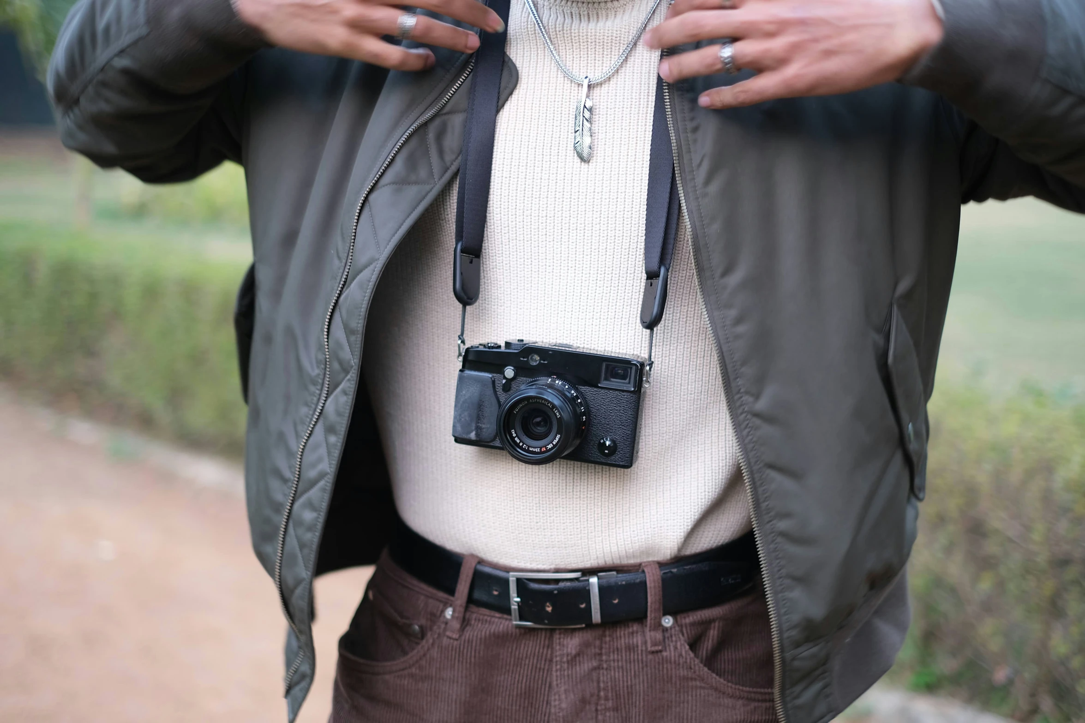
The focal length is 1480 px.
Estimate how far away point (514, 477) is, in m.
1.155
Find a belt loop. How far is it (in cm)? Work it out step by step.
Position in the image: (653, 607)
Edges: (652, 563), (656, 652)
Apparent size = sqrt((656 - 652)^2 + (652 - 563)^2) = 89 px
Real size: about 6.8 cm
Distance = focal length * real size / apparent size = 1480 * 6.8 / 89 = 113.1 cm
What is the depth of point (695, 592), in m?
1.142
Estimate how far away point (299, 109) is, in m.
1.183
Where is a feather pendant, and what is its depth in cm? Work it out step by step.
Position in the image: (583, 126)
Edges: (583, 160), (585, 78)
Apparent size = sqrt((585 - 583)^2 + (160 - 78)^2) = 82 px
Real size: about 6.2 cm
Distance = focal length * real size / apparent size = 1480 * 6.2 / 82 = 111.9 cm
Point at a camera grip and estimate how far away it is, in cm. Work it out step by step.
Position in the image: (475, 408)
Edges: (473, 372), (476, 441)
Apparent size = sqrt((476 - 473)^2 + (441 - 372)^2) = 69 px
Real size: about 5.3 cm
Distance = focal length * real size / apparent size = 1480 * 5.3 / 69 = 113.7 cm
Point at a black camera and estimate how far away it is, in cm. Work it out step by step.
Position in the image: (548, 402)
Edges: (457, 391), (639, 413)
Apparent size = sqrt((639 - 457)^2 + (413 - 391)^2) = 183 px
Real size: about 13.8 cm
Distance = focal length * real size / apparent size = 1480 * 13.8 / 183 = 111.6 cm
